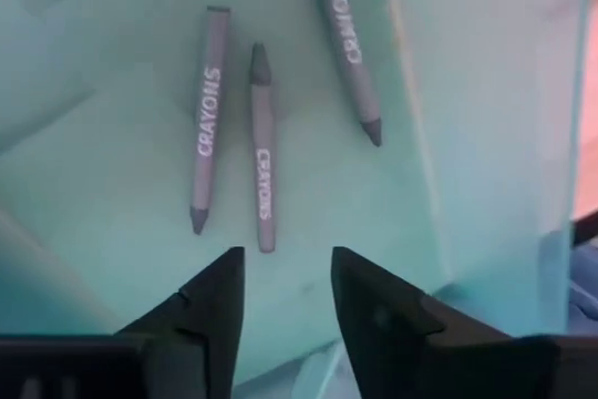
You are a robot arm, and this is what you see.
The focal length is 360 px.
The short grey crayon @ (x=349, y=51): how far in front of the fingers, along the direction the hand points? 4.9 centimeters.
From the wrist camera's point of view, how high or low is the short grey crayon @ (x=349, y=51) relative to the gripper's aim? 6.3 centimeters up.
Quick one: fingertip distance to the small grey crayon @ (x=260, y=71)? 7.3 centimeters.
From the jaws, how far left or right is the short grey crayon @ (x=349, y=51)? 2.3 centimeters to the right.
